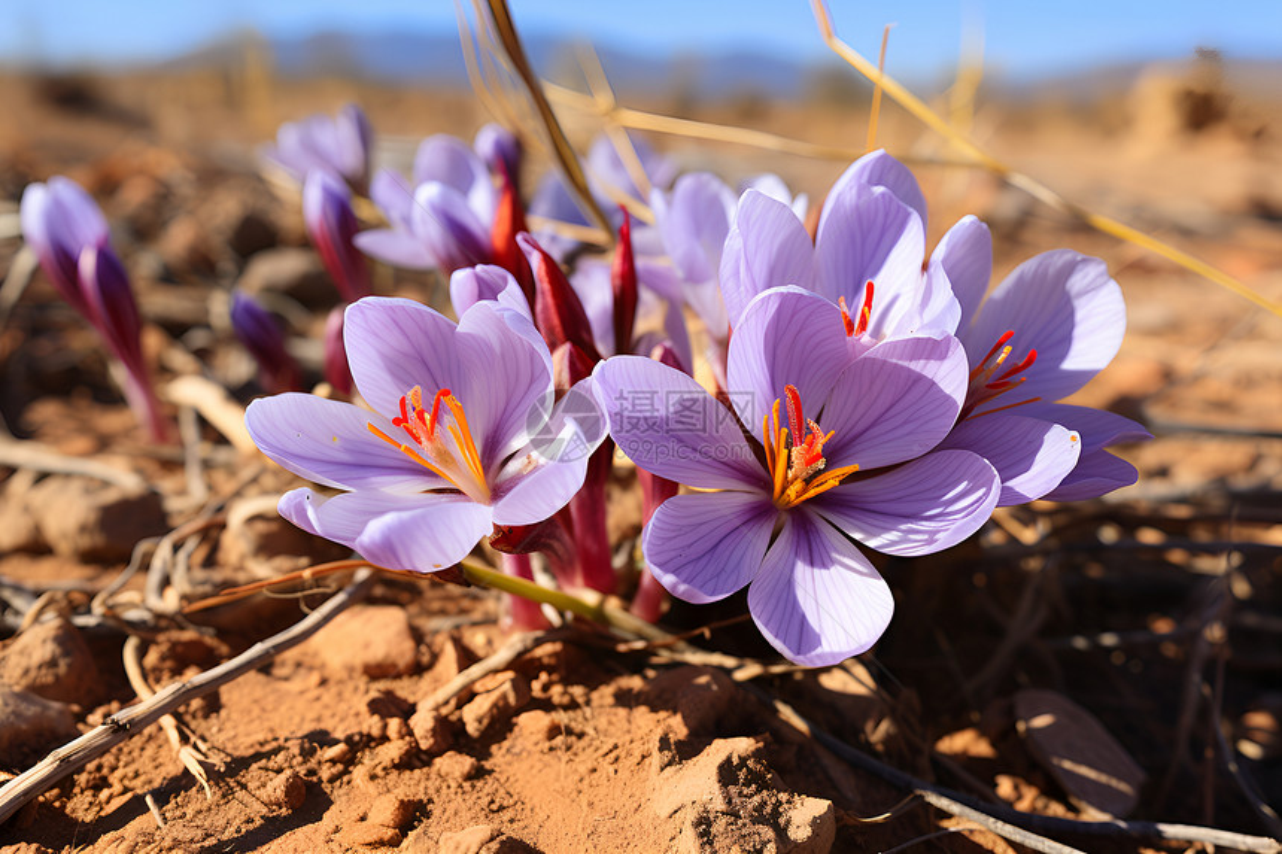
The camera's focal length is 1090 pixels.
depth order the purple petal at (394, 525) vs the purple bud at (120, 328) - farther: The purple bud.
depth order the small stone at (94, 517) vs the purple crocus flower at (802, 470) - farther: The small stone.
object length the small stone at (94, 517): 2.8 cm.
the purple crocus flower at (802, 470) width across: 5.5 cm.
